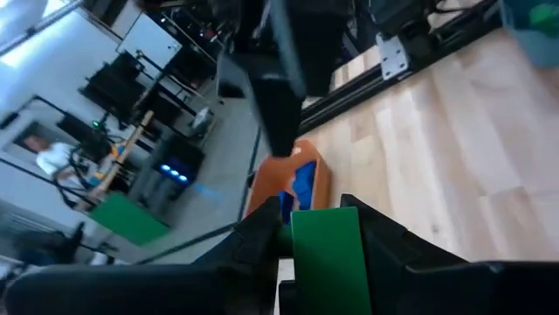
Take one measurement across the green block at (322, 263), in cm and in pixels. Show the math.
True size ≈ 1.9 cm
Edges: (295, 265), (364, 260)
Apparent size = √((364 - 295)² + (265 - 260)²) = 69 px
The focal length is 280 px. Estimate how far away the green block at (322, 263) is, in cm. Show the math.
Depth = focal length × true size / apparent size = 280 × 1.9 / 69 = 7.7 cm
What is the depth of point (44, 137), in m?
3.772
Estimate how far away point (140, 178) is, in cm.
356.7
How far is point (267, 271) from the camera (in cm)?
6.9
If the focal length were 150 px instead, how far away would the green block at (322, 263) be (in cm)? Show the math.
Depth = focal length × true size / apparent size = 150 × 1.9 / 69 = 4.1 cm
